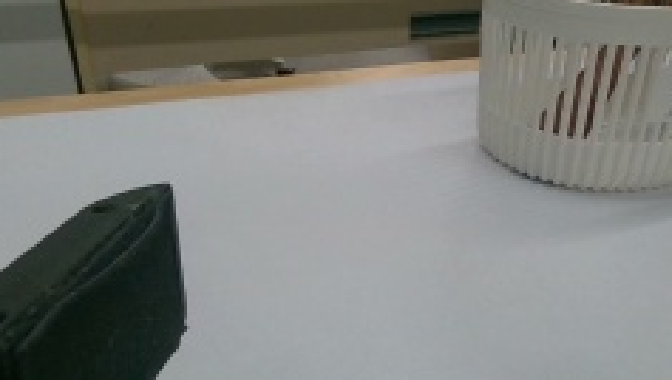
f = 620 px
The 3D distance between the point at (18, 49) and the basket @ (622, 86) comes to one thousand three hundred twenty-two millimetres.
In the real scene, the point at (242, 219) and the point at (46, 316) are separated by two hundred thirty-nine millimetres, point to point.
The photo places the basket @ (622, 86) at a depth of two hundred eighty-six millimetres.
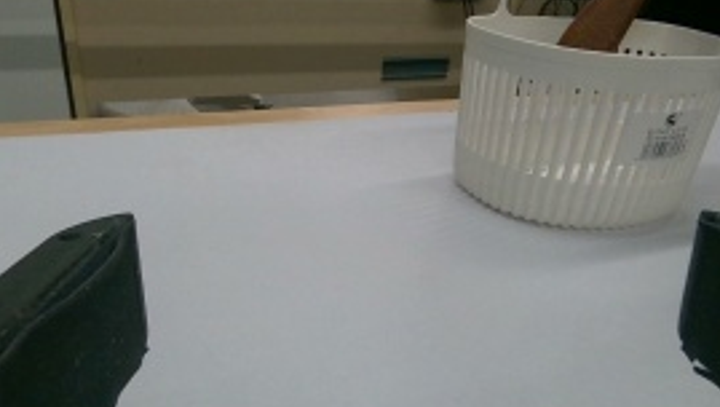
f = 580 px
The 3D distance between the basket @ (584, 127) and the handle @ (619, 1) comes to ninety-six millimetres.
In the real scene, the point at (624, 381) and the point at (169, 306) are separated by one hundred eighty-six millimetres, point to point.
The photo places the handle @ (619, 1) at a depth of three hundred forty-three millimetres.
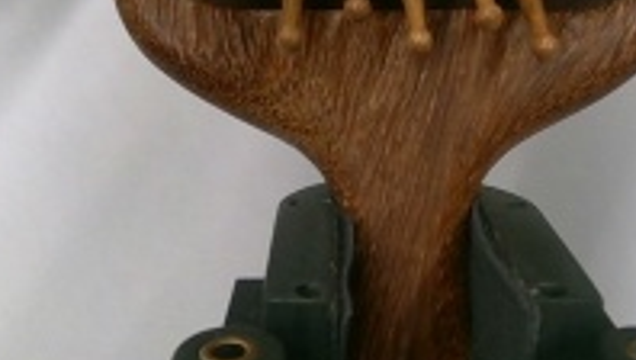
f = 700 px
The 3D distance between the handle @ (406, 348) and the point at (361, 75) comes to thirty-four millimetres.
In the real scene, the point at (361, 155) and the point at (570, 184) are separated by ninety-six millimetres, point to point.
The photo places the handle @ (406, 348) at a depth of eighty-six millimetres.
